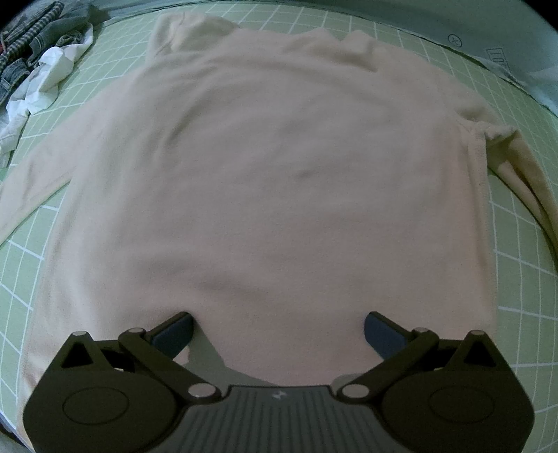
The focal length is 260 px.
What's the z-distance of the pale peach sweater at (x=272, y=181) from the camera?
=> 17.2 cm
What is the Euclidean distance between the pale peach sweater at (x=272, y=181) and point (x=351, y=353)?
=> 12.1 cm
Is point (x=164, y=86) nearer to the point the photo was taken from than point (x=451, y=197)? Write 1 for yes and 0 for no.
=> 0
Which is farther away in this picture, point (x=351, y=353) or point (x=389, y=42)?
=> point (x=389, y=42)
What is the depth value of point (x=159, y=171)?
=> 17.6 cm
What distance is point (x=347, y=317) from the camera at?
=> 14.8 cm
